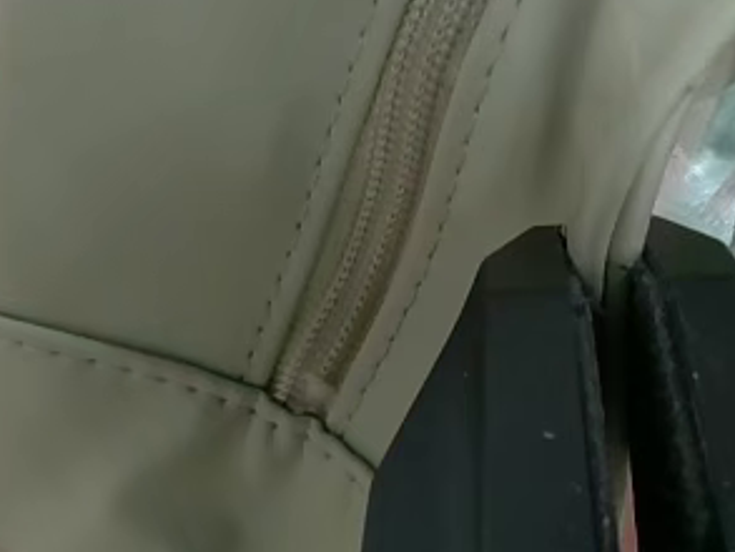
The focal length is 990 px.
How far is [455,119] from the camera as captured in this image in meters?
0.101

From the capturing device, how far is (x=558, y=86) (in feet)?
0.310

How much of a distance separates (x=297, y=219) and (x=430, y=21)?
0.089 ft

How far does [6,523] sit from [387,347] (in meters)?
0.062

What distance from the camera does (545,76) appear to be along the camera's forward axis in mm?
95

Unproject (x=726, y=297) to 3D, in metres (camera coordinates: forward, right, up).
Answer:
(0.074, 0.028, -0.002)

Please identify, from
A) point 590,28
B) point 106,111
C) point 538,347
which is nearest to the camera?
point 538,347

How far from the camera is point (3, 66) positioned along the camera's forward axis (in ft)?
0.391

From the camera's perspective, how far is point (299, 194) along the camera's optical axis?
0.365ft

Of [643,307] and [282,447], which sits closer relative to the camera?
[643,307]

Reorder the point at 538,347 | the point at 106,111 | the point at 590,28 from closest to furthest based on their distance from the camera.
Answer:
the point at 538,347
the point at 590,28
the point at 106,111

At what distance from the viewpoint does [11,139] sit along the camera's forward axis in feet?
0.398

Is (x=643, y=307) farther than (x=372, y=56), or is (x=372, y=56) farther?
(x=372, y=56)

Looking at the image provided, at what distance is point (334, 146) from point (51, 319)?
0.044 meters

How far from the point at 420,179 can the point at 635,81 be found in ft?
0.088

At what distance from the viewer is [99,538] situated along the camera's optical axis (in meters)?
0.133

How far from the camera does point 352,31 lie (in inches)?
4.10

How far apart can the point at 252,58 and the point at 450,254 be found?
3.0 centimetres

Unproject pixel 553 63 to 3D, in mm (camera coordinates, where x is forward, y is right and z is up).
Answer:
(95, 18, 21)

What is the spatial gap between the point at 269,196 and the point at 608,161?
0.135 feet

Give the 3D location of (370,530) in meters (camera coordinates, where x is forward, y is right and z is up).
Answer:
(0.064, 0.000, -0.016)

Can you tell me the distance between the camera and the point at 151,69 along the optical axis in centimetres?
11.3

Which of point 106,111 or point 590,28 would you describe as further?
point 106,111
